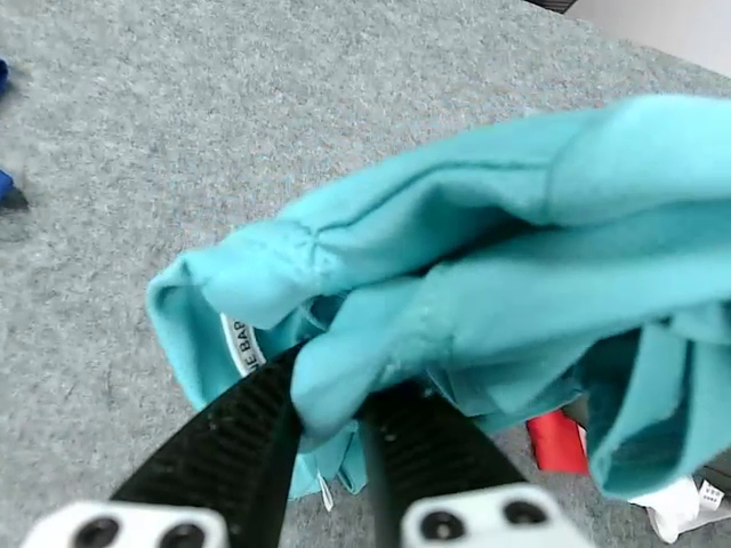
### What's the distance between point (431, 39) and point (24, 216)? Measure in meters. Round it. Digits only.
0.30

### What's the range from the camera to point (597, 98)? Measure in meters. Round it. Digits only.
0.41

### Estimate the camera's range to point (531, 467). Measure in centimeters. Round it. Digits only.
30

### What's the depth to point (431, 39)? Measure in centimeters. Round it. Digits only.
39

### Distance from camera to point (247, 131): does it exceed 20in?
No.

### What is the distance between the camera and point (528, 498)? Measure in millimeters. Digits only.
78

